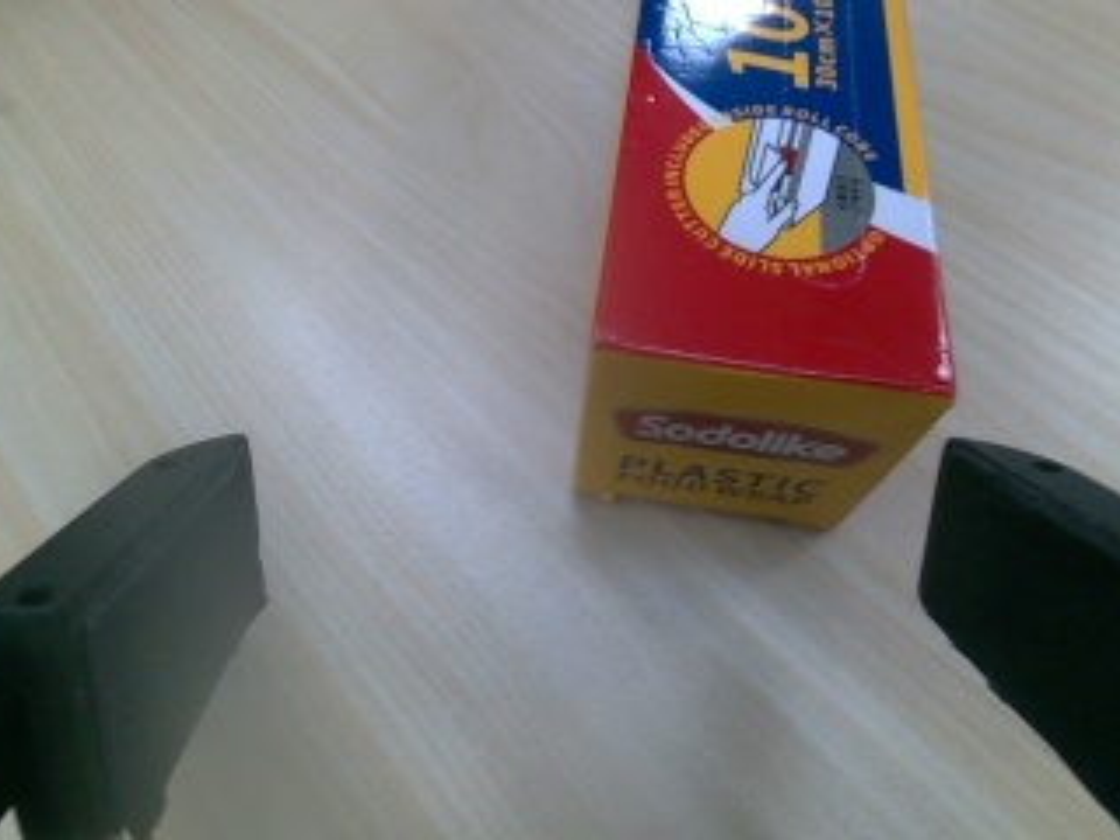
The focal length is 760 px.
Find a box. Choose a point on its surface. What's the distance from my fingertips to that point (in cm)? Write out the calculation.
Where the fingertips would meet: pixel (580, 463), depth: about 11.2 cm
Box: pixel (771, 365), depth: about 10.7 cm
Ahead = object depth - fingertip depth = 10.7 - 11.2 = -0.5 cm
Right of the fingertips: about 2.6 cm
Down from the fingertips: about -1.4 cm
Total distance = sqrt(ahead^2 + right^2 + down^2) = sqrt((-0.5)^2 + 2.6^2 + (-1.4)^2) = 3.0 cm
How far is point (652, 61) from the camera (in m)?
0.14
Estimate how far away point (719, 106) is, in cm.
13.0
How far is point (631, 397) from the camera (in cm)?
11.8
